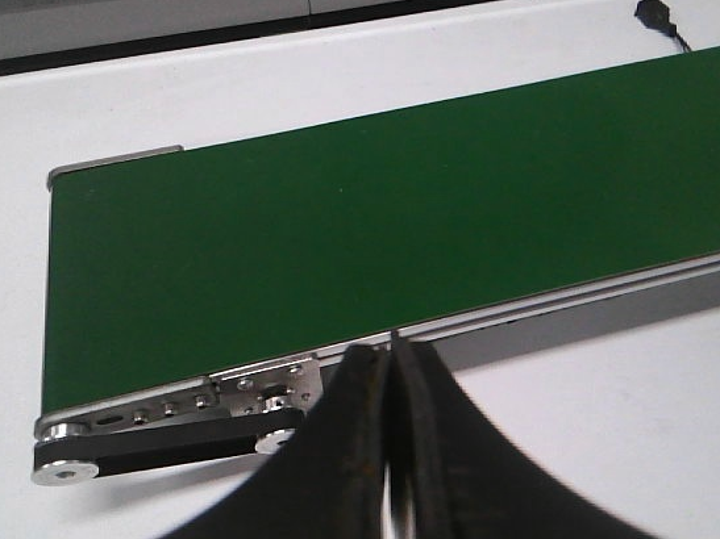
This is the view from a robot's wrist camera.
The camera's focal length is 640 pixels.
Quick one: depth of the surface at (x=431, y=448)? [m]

Approximately 0.082 m.

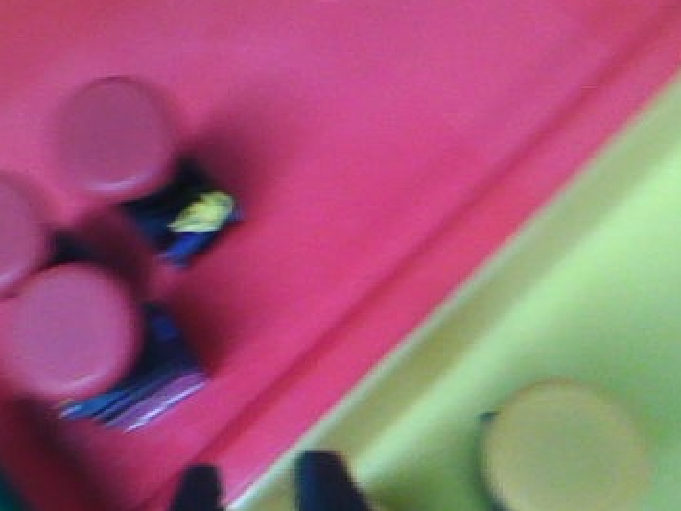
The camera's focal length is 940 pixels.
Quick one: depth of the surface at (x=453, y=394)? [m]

Approximately 0.313 m.

